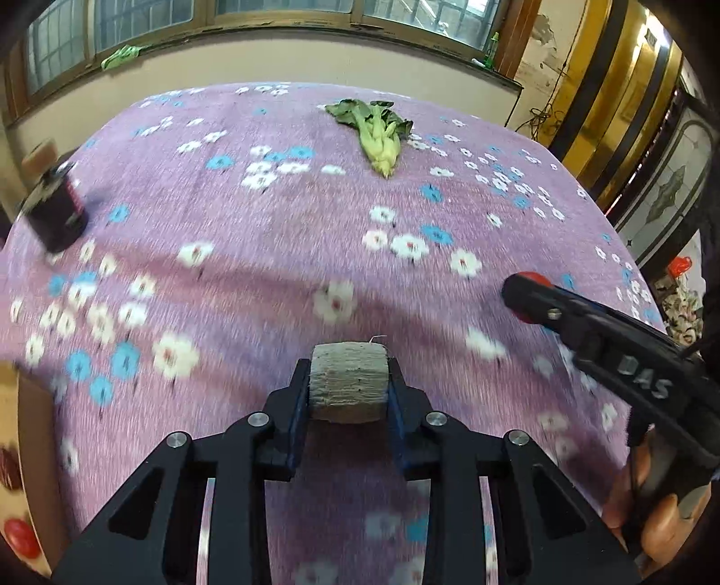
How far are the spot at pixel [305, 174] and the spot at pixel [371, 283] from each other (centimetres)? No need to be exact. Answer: approx. 12 cm
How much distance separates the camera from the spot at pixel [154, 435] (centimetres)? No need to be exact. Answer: approx. 10 cm
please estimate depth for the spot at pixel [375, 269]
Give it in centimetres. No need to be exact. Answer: approx. 17 cm
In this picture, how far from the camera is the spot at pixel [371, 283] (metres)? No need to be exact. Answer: approx. 0.16 m
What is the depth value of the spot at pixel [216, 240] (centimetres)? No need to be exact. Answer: approx. 16 cm
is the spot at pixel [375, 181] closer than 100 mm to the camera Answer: no
